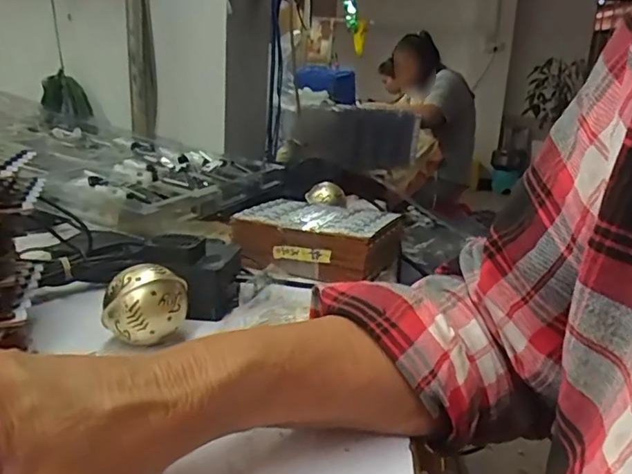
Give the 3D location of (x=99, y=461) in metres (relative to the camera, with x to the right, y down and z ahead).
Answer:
(-0.075, 0.078, 0.190)

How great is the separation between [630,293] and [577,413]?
0.07 metres

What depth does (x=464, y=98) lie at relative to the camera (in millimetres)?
2461

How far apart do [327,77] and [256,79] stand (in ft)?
2.89

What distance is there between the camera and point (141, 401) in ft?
0.66

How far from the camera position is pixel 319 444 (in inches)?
11.26

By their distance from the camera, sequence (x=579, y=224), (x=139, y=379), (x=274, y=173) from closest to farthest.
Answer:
(x=139, y=379)
(x=579, y=224)
(x=274, y=173)

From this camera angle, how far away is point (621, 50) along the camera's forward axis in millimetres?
250

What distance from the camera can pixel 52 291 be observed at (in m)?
0.47

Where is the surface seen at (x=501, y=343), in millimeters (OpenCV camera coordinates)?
(106, 61, 314)

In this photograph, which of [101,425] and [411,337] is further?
[411,337]

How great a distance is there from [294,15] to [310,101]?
209 millimetres

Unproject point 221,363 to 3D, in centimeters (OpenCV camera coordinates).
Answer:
(-4.0, 5.4, 23.3)

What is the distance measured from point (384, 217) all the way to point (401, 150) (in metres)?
0.85

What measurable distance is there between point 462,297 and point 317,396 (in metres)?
0.12

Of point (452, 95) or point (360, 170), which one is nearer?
point (360, 170)

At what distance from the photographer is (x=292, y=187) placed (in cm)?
86.0

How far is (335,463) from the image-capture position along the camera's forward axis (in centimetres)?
27.5

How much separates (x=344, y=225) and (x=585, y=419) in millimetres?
330

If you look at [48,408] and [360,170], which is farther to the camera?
[360,170]

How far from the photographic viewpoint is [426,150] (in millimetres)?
2472

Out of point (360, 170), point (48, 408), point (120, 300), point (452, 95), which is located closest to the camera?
point (48, 408)

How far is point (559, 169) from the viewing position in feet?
0.92
